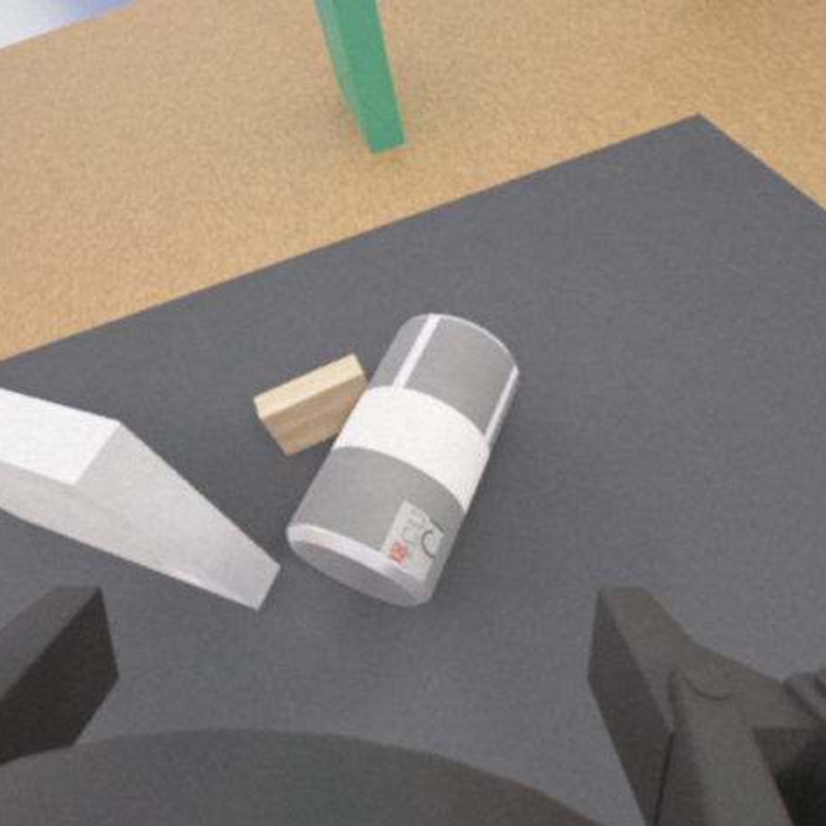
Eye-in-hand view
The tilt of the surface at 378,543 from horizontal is 29°.
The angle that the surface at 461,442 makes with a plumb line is 36°.
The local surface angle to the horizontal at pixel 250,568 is 90°.
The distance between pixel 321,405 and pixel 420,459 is 89 millimetres.
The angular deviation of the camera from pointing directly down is 37°.
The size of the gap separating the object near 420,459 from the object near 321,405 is 9 millimetres.
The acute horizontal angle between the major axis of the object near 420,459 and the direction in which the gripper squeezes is 66°.
